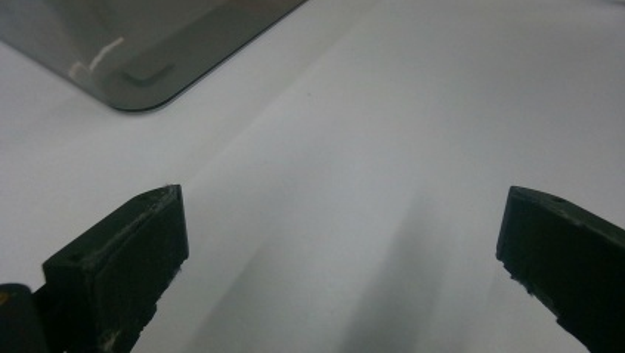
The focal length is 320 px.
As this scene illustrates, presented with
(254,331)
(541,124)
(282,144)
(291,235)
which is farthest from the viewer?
(541,124)

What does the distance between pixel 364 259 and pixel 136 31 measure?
192 mm

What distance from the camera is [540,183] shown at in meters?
0.16

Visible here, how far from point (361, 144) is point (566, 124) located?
0.12 metres

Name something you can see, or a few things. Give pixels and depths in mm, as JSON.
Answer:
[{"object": "bin", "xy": [139, 80], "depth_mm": 174}]

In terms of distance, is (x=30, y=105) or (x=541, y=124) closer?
(x=30, y=105)

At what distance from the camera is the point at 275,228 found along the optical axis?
13.5 centimetres

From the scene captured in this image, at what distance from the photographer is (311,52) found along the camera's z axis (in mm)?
201

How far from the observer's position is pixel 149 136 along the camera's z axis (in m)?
0.16

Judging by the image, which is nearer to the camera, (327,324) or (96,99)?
(327,324)

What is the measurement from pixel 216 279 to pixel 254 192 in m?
0.04

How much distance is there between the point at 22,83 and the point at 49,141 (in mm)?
47

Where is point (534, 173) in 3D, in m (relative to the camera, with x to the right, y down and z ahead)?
(0.113, -0.002, 0.162)

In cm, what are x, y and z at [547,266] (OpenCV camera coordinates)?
(5.0, 1.9, 6.7)

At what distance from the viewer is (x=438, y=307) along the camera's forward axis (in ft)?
0.40

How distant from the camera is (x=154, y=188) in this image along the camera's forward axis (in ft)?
0.46

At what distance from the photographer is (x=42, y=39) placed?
0.19 meters

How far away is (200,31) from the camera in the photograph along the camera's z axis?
20.2cm
